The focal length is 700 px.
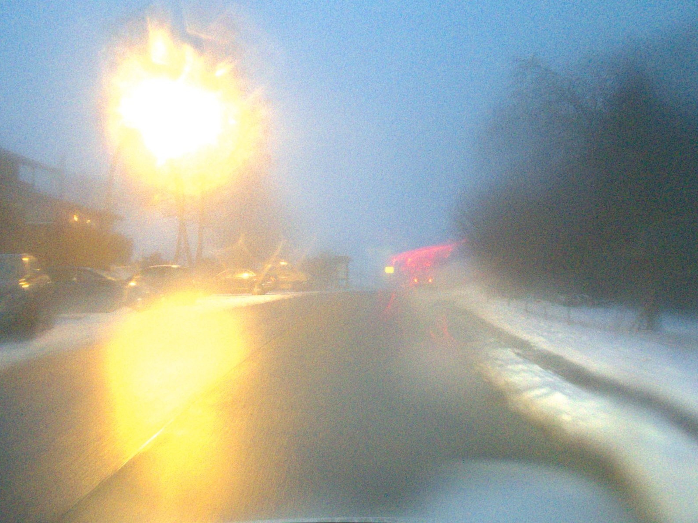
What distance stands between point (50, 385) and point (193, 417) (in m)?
2.71

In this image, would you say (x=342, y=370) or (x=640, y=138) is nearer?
(x=342, y=370)

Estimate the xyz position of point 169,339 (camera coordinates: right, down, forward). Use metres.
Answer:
(-3.57, 1.48, 13.96)

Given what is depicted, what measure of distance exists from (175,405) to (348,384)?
93.9 inches

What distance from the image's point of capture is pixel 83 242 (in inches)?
1069

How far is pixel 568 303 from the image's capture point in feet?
104

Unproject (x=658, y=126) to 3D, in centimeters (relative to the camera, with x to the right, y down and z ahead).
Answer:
(884, -369, 2032)

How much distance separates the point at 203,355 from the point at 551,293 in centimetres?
2327

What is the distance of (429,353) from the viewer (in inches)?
480

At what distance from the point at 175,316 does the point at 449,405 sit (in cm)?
1276

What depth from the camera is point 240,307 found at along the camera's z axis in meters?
25.0

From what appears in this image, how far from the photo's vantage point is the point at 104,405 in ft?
24.5

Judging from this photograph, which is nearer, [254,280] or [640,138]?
[640,138]

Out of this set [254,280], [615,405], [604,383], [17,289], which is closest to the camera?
[615,405]

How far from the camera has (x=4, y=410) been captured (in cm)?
717

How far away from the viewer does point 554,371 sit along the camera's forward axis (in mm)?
9363

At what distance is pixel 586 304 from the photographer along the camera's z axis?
31.0 meters

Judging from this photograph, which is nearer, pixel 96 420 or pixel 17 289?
pixel 96 420

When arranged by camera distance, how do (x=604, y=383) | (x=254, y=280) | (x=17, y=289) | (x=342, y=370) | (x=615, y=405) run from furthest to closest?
(x=254, y=280) → (x=17, y=289) → (x=342, y=370) → (x=604, y=383) → (x=615, y=405)

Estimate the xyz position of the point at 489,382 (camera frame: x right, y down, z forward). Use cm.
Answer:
(194, 159, 981)

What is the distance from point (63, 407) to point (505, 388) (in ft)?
16.9

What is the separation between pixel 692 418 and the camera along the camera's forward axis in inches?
264

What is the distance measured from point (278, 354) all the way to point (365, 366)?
5.86ft
